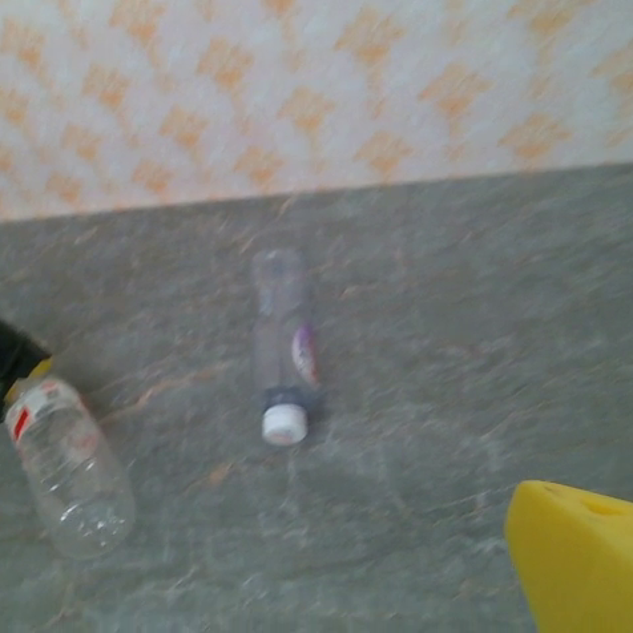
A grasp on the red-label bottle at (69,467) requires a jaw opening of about 0.07 m.
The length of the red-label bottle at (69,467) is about 0.15 m.
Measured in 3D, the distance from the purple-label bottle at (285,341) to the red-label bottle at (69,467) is 0.21 m.
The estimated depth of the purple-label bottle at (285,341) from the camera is 0.42 m.
